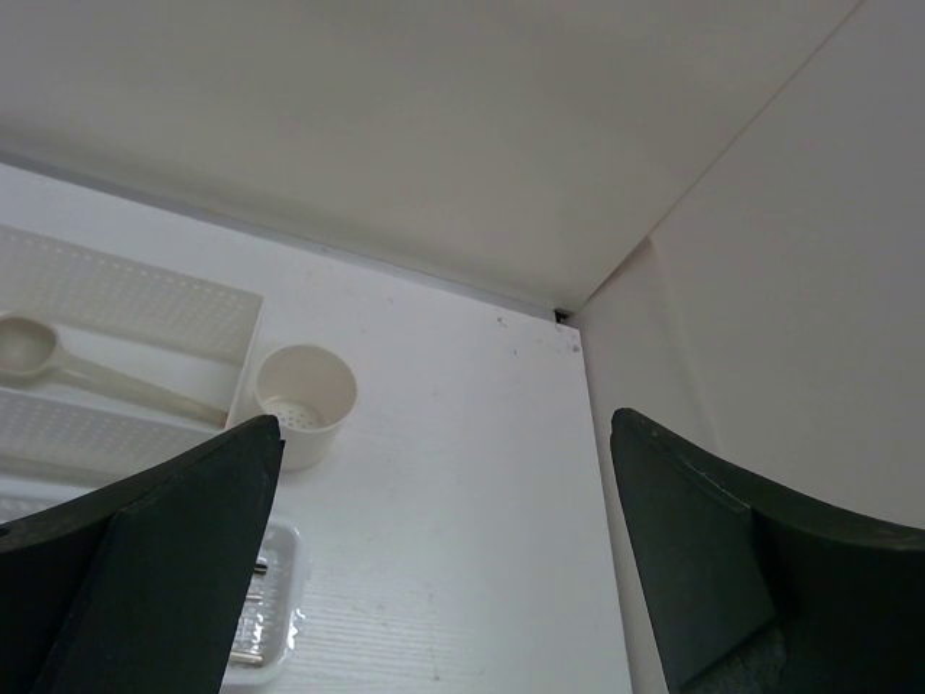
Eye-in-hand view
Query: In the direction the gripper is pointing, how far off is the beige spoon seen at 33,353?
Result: about 7.4in
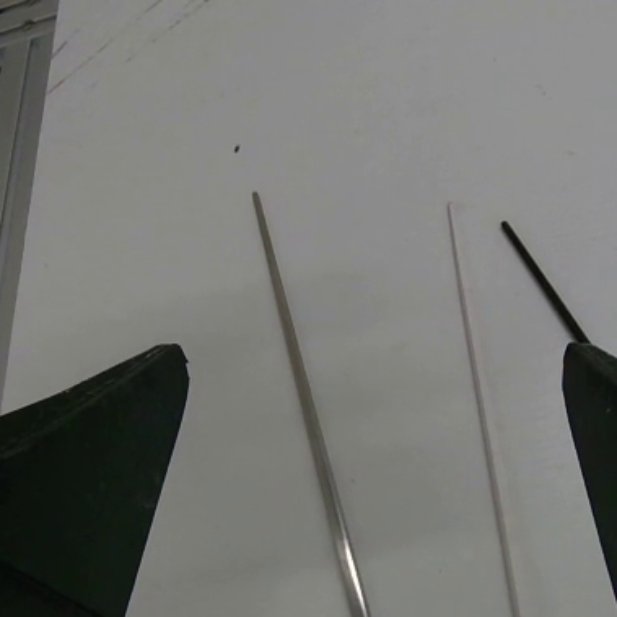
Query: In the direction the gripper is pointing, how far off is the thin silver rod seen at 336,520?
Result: about 0.4in
